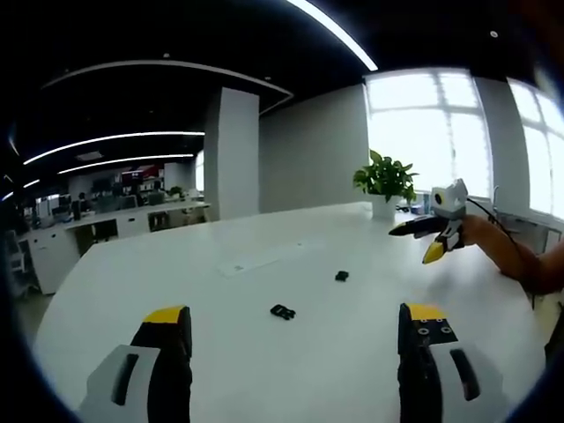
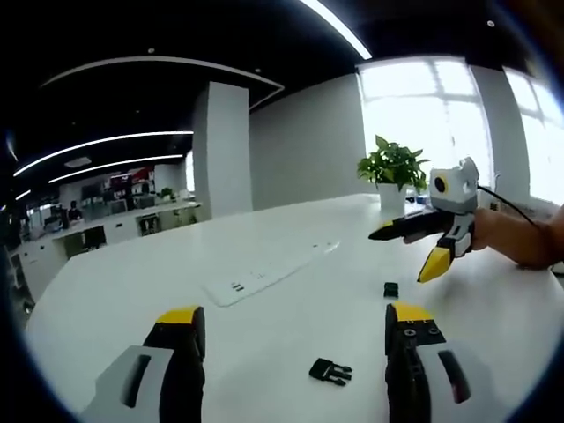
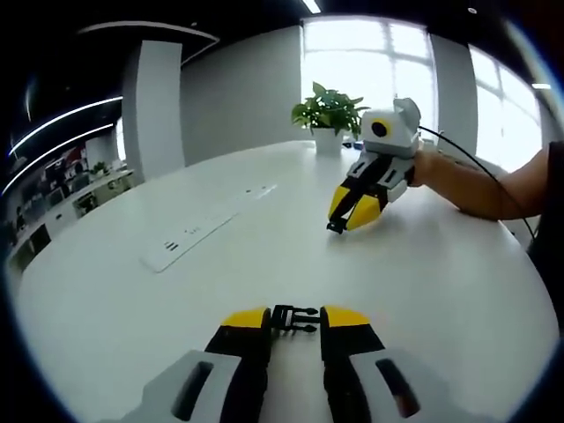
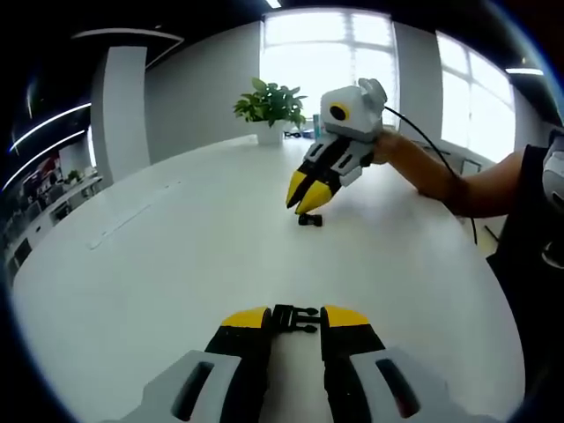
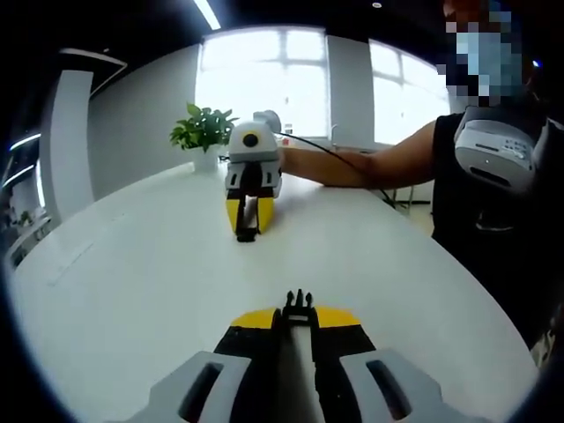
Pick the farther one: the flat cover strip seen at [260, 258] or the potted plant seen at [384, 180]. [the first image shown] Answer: The potted plant
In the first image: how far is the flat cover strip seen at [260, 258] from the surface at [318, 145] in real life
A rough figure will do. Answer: Approximately 274 cm
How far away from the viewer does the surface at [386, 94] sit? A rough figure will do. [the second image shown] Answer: Approximately 184 cm
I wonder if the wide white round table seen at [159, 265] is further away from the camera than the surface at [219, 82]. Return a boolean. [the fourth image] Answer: False
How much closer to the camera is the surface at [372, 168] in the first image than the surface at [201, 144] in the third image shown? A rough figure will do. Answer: 159 cm
